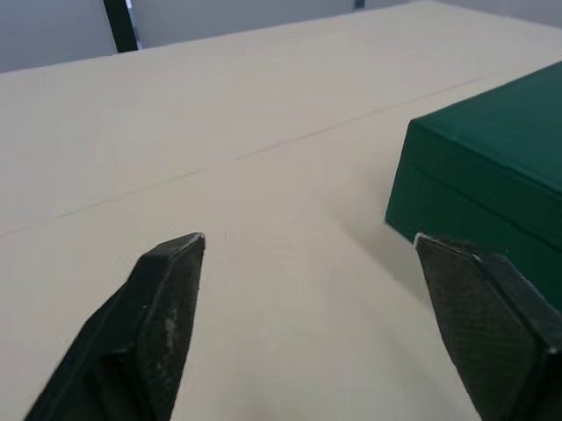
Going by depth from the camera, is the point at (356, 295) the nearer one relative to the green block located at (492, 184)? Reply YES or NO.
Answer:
NO
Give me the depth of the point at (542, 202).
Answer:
16 cm
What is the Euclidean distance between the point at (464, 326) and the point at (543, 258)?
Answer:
13 cm
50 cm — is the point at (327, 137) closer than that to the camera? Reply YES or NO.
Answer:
YES
